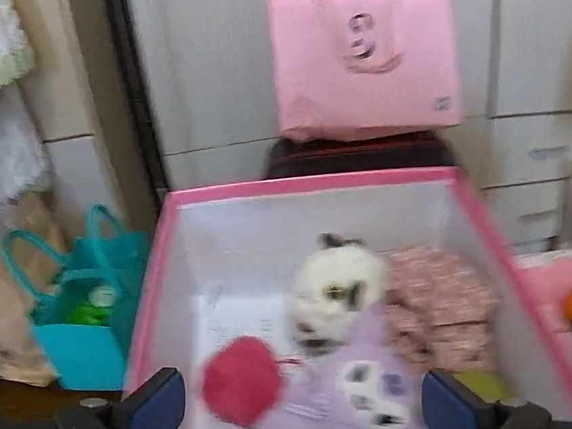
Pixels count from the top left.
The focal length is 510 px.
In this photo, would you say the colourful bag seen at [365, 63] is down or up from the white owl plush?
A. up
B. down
A
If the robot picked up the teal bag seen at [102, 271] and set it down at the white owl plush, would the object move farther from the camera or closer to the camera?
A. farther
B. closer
B
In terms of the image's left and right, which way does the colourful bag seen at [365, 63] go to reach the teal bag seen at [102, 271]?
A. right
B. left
B
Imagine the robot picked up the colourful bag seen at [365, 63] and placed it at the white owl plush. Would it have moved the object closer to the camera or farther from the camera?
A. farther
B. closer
B
